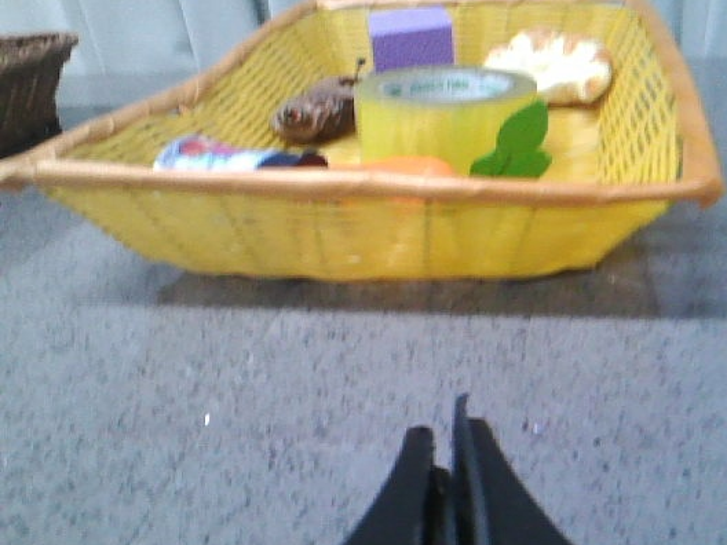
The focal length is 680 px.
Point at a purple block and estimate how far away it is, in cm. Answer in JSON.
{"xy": [412, 37], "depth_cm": 49.0}
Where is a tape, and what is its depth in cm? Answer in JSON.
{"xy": [444, 116], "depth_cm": 36.4}
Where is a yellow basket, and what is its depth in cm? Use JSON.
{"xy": [386, 230], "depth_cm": 27.6}
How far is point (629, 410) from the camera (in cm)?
23.4
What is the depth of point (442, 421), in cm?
23.3
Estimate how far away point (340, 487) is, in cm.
21.0
